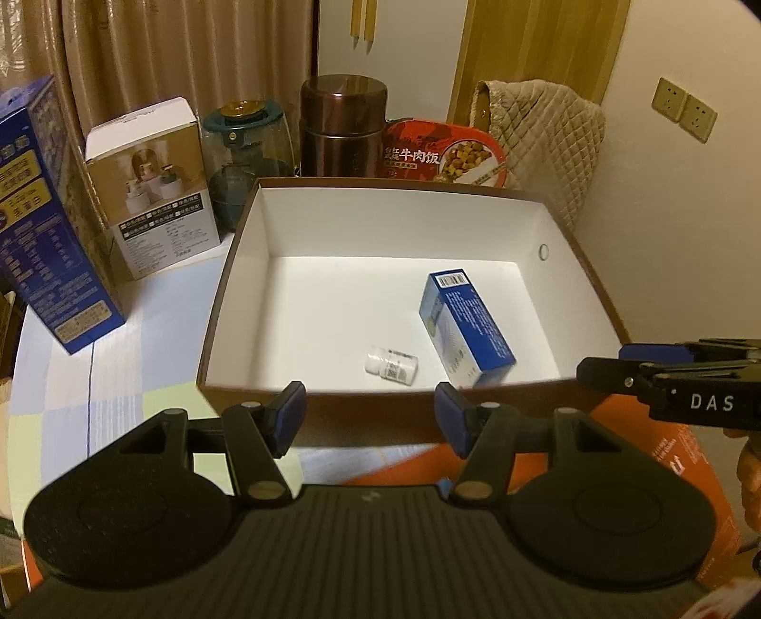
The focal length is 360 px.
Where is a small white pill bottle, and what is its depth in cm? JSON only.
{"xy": [395, 366], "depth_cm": 32.6}
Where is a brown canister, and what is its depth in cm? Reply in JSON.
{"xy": [342, 108], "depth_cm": 36.8}
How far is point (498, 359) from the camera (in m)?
0.29
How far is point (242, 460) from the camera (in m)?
0.07
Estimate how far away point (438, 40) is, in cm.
51.5
